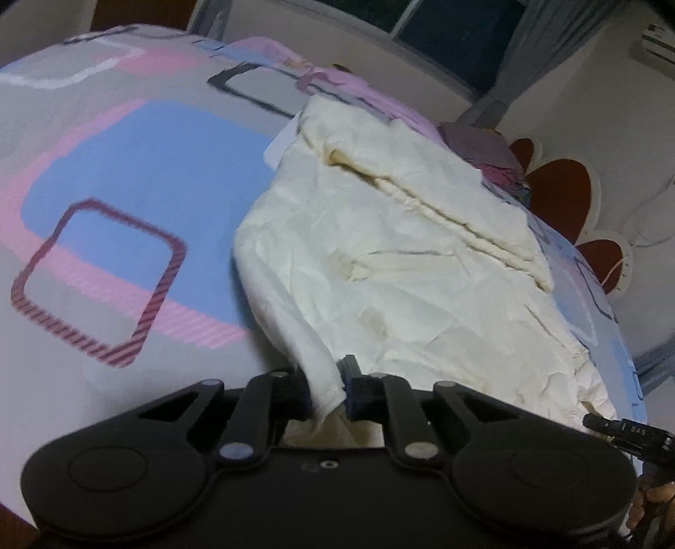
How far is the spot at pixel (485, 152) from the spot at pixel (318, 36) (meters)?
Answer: 1.226 m
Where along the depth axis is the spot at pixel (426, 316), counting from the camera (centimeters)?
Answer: 24.1 cm
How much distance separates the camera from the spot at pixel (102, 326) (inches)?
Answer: 5.8 in
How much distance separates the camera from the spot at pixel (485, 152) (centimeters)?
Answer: 153.3 cm
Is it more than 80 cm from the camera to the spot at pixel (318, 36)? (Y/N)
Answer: Y
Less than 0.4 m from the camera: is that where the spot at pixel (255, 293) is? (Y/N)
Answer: Y
